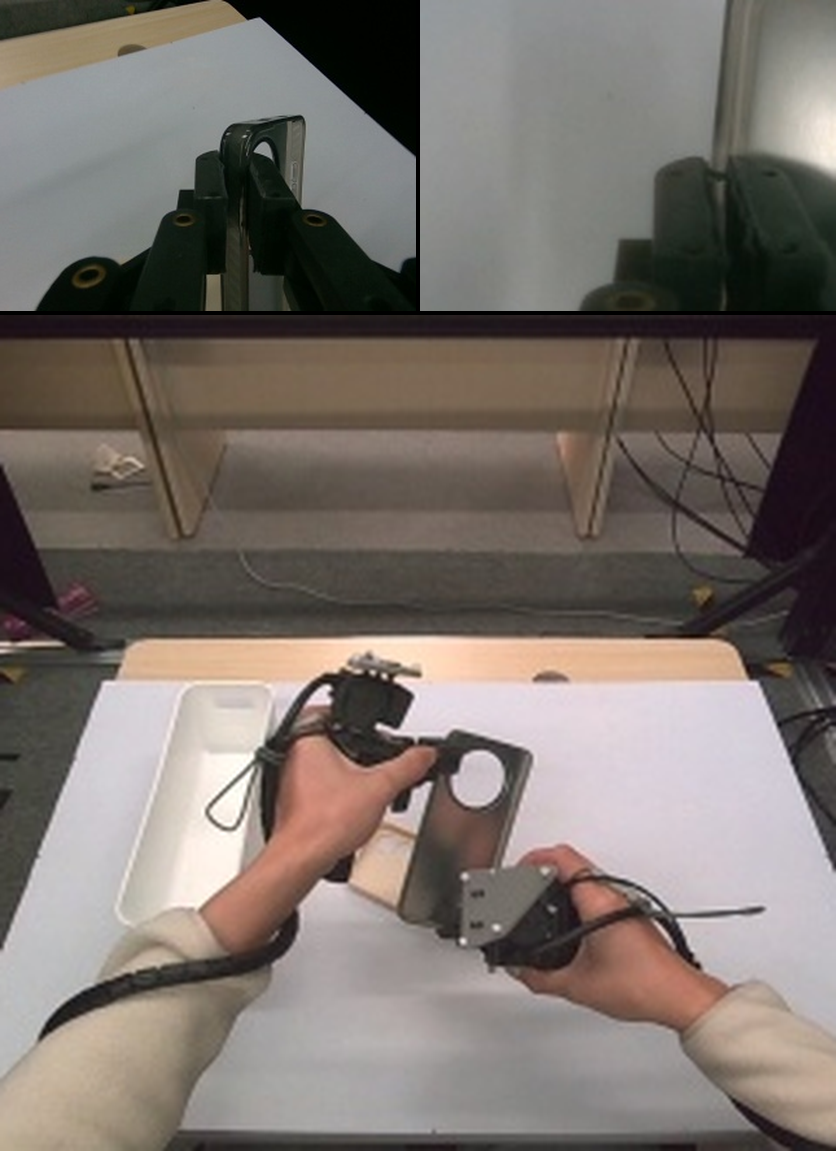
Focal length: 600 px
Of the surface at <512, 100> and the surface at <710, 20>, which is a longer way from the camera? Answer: It would be the surface at <710, 20>.
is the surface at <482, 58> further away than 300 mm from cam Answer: Nope.
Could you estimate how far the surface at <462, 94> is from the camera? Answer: It's 180 mm away.
